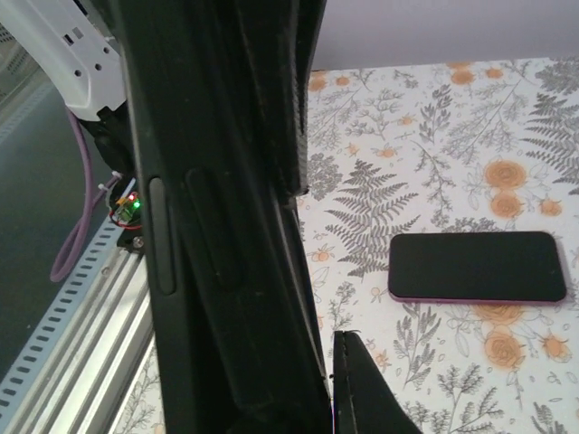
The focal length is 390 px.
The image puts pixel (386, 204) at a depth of 416 mm.
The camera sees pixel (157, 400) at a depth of 362 mm.
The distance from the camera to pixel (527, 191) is 376 mm.
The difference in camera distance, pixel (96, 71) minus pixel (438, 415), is 75 mm.
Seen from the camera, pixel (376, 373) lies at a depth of 69 mm.
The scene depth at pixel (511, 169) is 395 mm.
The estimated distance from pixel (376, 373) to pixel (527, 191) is 384 mm.
